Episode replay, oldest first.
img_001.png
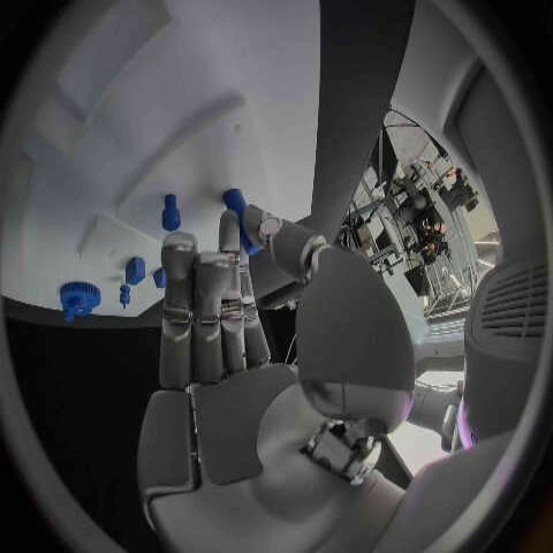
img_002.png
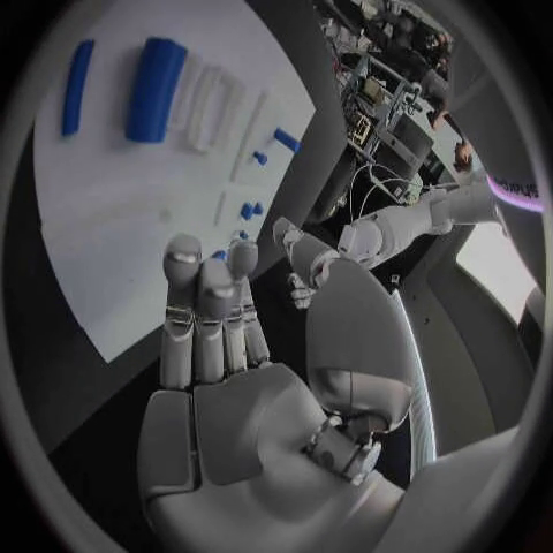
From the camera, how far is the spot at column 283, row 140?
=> 203 mm
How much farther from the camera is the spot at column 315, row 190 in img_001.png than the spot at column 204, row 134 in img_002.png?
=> 49 mm
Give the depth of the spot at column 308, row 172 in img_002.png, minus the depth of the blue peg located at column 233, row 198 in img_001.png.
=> 316 mm
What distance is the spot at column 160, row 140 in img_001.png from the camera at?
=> 63 mm
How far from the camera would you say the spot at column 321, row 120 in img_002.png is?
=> 291 mm
